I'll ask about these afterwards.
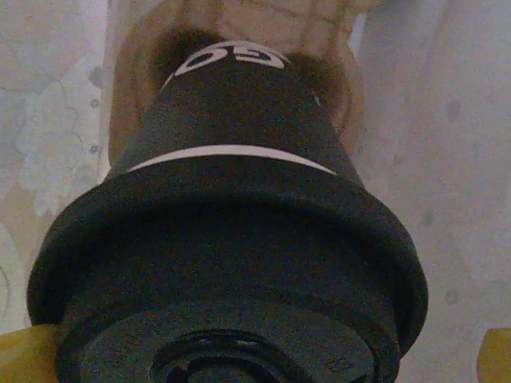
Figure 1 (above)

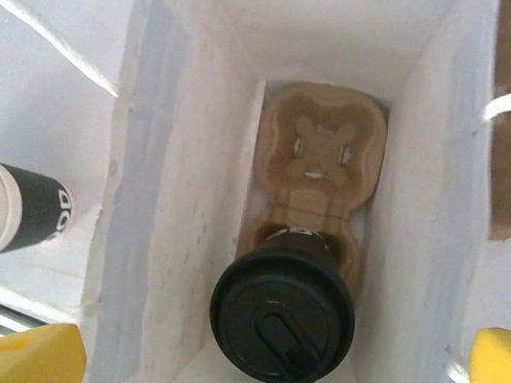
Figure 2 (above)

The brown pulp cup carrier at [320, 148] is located 30 cm from the end effector's fingertips.
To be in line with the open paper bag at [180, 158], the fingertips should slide 5 cm to the left.
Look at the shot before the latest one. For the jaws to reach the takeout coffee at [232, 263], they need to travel 1 cm to the left, 3 cm up and 1 cm back.
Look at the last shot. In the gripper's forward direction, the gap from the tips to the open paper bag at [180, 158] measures 12 cm.
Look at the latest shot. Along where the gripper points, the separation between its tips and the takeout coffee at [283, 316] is 11 cm.
